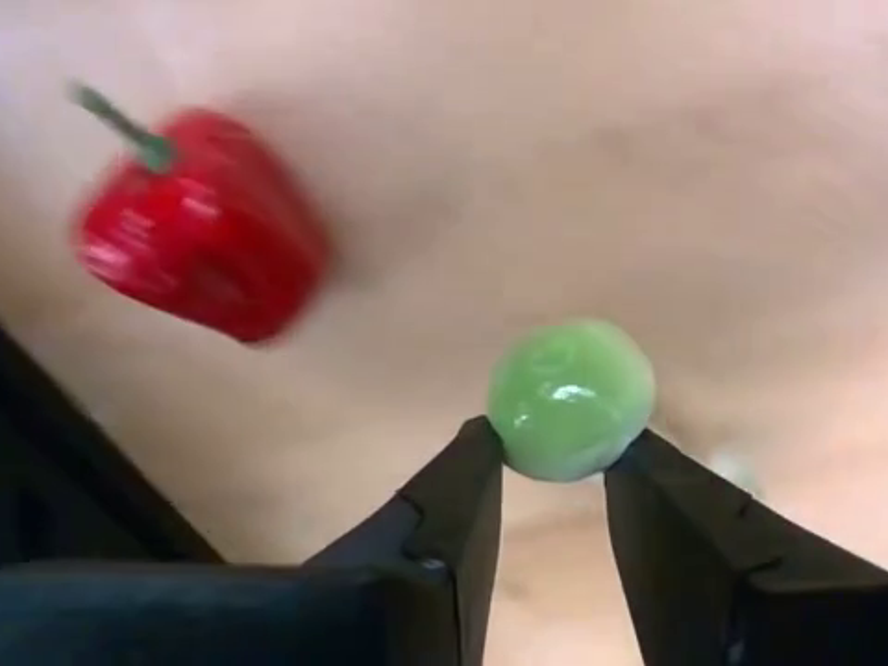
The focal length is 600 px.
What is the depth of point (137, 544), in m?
0.14
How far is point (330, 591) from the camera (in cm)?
3.4
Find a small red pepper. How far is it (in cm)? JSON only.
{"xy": [198, 222], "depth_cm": 8.6}
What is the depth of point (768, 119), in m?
0.10
